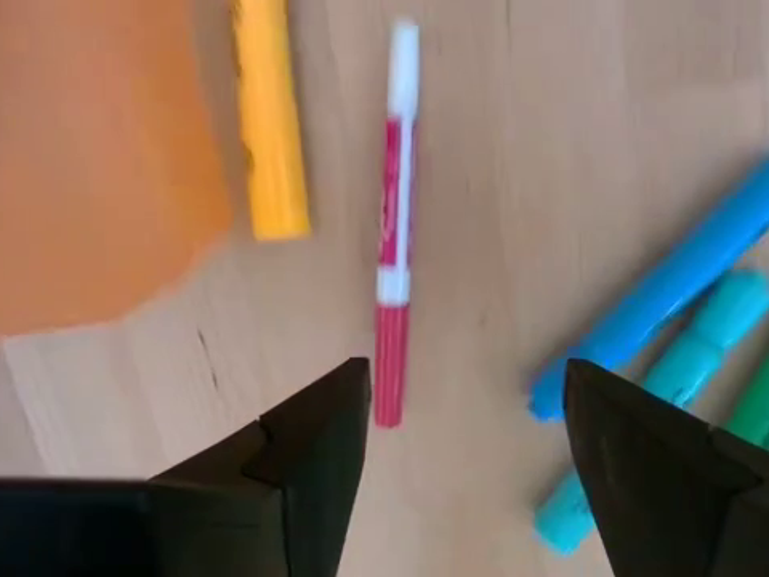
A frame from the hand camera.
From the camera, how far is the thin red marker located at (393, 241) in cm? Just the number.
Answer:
17.3
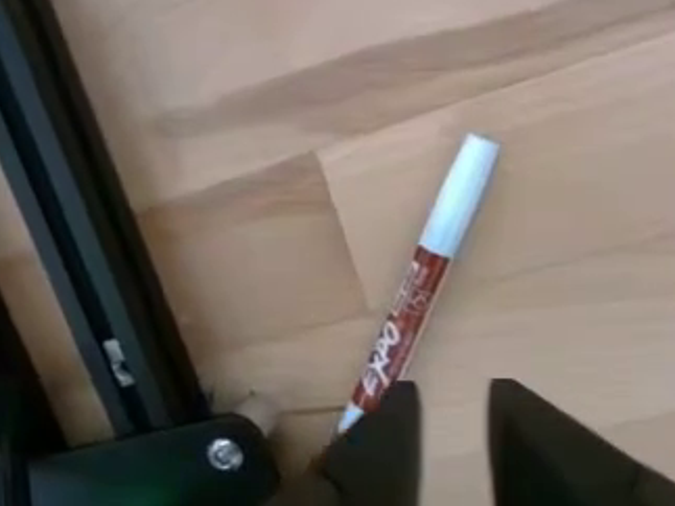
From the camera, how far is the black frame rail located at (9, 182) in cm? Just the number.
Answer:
17.9
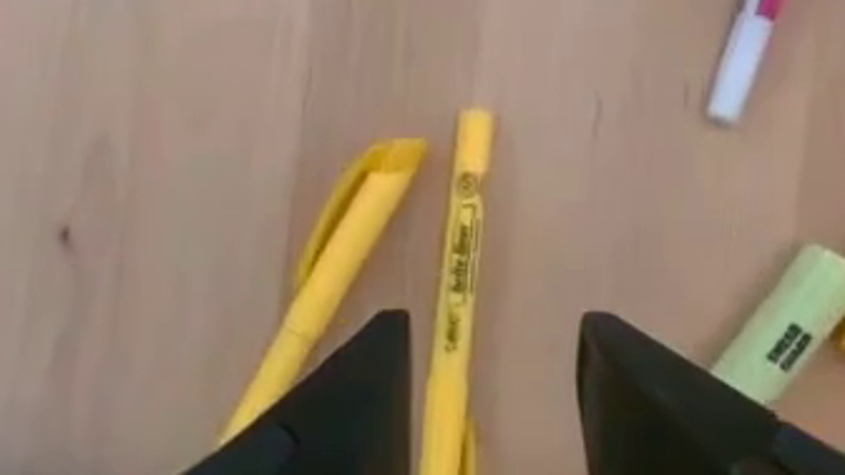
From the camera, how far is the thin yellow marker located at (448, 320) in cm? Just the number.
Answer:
22.7
